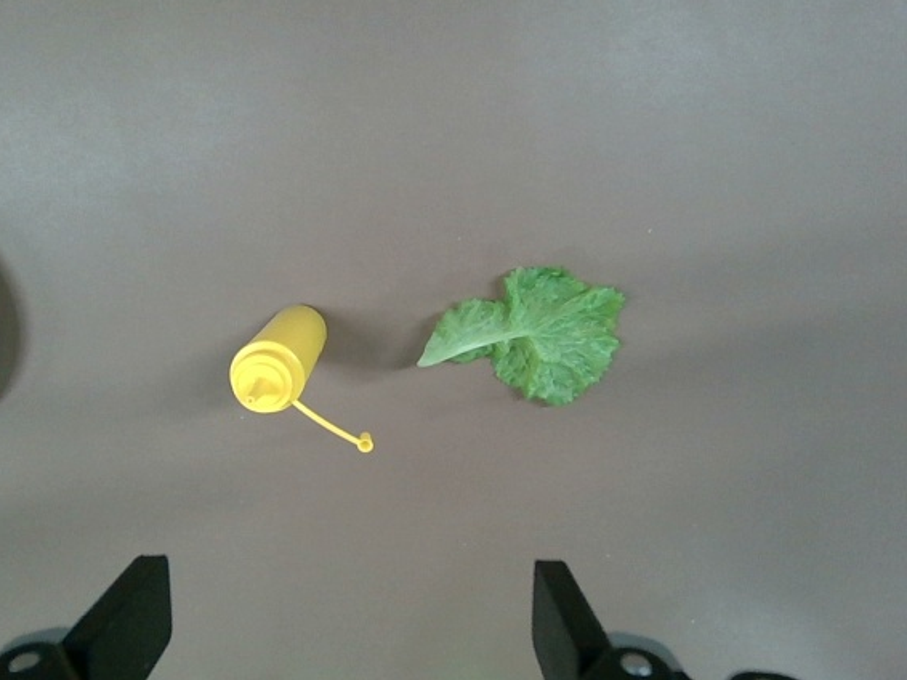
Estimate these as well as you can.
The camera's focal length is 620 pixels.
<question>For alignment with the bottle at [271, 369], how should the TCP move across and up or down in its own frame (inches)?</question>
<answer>2.5 inches to the left; 0.9 inches up</answer>
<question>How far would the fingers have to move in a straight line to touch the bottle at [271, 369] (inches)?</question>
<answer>9.1 inches</answer>
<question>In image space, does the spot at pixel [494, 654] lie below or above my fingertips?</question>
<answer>below</answer>
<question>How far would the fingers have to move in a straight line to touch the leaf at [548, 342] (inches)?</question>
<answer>14.8 inches</answer>
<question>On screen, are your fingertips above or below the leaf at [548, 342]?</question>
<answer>below</answer>
